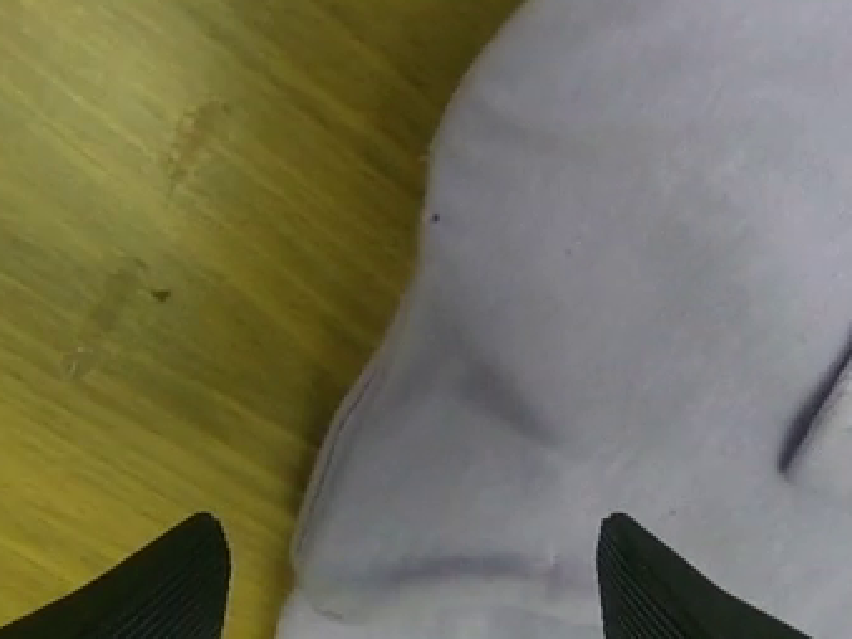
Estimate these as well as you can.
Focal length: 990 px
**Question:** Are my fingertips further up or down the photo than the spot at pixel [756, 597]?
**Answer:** In the photo, the fingertips appear further up.

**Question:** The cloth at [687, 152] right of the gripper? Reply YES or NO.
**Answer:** YES

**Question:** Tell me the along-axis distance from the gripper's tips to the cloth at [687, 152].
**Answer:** Estimated 4.0 centimeters.

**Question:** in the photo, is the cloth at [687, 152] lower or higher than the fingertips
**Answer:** In the photo, the cloth at [687, 152] appears higher than the fingertips.

